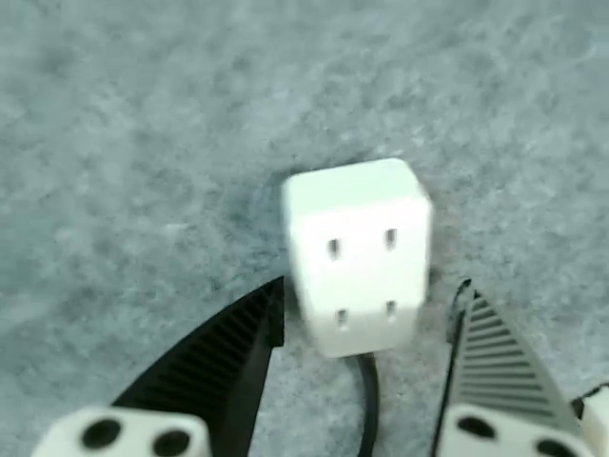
**Question:** I want to know how far point [562, 137] is from the camera. I need it in cm.
**Answer:** 10.6

**Question:** I want to know how far point [284, 241] is from the camera. I need it in cm.
**Answer:** 11.3

**Question:** I want to know how far point [38, 360] is from the camera. I need it in cm.
**Answer:** 12.4

